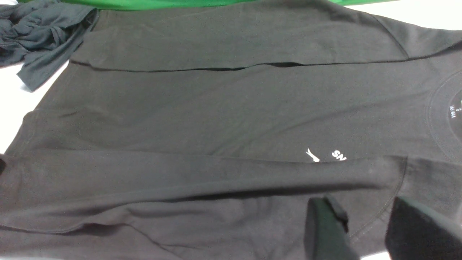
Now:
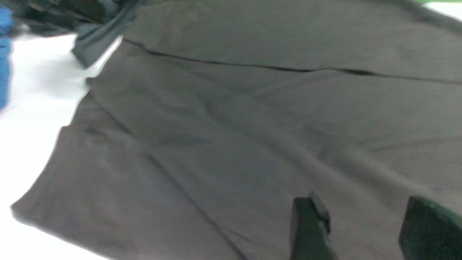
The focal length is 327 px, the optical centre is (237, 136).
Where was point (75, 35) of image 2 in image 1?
[23, 63]
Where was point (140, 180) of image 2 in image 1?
[85, 180]
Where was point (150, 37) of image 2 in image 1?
[97, 57]
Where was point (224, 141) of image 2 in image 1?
[167, 135]
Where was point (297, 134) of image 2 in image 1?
[234, 121]
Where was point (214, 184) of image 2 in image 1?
[158, 173]
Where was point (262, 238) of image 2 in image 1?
[204, 213]
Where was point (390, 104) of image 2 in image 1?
[314, 86]
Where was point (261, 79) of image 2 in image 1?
[200, 79]
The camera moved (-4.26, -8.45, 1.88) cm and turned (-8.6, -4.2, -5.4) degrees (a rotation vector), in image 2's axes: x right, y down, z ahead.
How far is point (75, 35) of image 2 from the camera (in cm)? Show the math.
Same point in image 1: (23, 63)
Lens distortion: small
Corrected for the turn = (23, 63) rotated by (8.6, 4.2, 5.4) degrees = (56, -5)
Parallax in y = -5 - 35 = -40 px
Pixels from centre = -5 - 136 = -141 px
Depth = (focal length * move down - pixels from centre * move ahead) / parallax = (327 * (-8.45) - (-141) * 1.88) / (-40) = (-2763.15 - (-265.08)) / (-40) = -2498.07 / (-40) = 62.5 cm
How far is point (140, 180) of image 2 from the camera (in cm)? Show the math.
Same point in image 1: (85, 180)
Lens distortion: small
Corrected for the turn = (85, 180) rotated by (8.6, 4.2, 5.4) degrees = (113, 117)
Parallax in y = 117 - 180 = -63 px
Pixels from centre = 117 - 136 = -19 px
Depth = (focal length * move down - pixels from centre * move ahead) / parallax = (327 * (-8.45) - (-19) * 1.88) / (-63) = (-2763.15 - (-35.72)) / (-63) = -2727.43 / (-63) = 43.3 cm
